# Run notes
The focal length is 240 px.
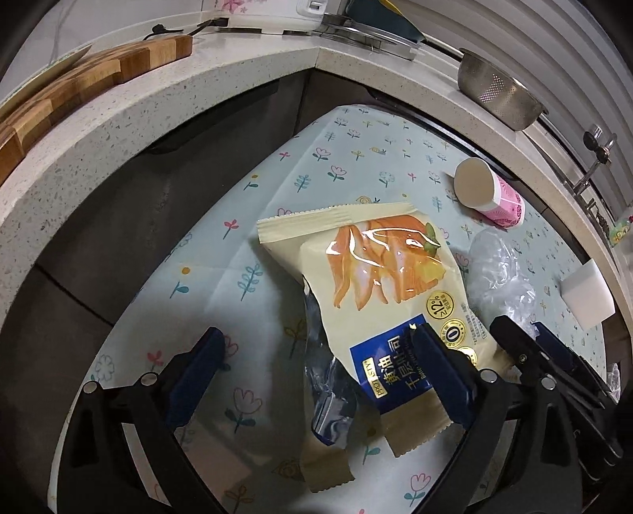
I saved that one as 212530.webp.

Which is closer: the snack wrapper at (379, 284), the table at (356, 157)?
snack wrapper
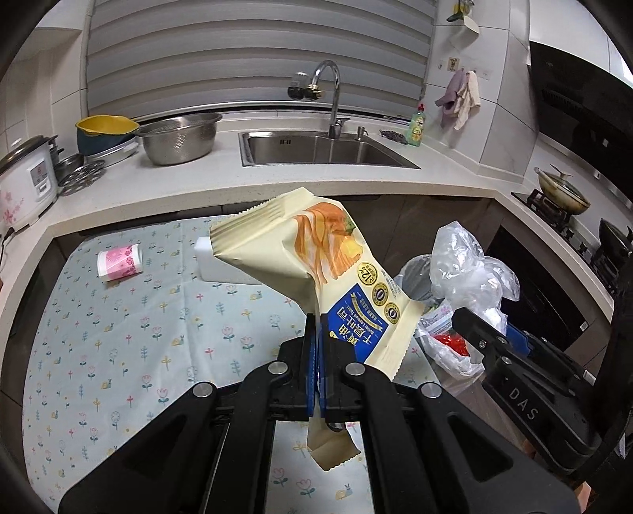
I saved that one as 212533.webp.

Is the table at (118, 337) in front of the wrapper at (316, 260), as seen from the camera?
no
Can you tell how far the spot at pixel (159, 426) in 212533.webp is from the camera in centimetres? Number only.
4.6
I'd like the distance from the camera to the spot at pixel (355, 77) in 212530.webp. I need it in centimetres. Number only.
29.8
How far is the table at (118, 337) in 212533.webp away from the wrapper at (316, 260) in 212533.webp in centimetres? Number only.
33.7
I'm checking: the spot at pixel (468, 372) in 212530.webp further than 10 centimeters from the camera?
no
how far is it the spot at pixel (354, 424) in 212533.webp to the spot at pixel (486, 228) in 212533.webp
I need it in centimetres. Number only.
101.8
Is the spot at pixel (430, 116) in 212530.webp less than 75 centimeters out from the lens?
yes
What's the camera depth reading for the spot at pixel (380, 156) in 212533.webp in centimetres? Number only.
89.1
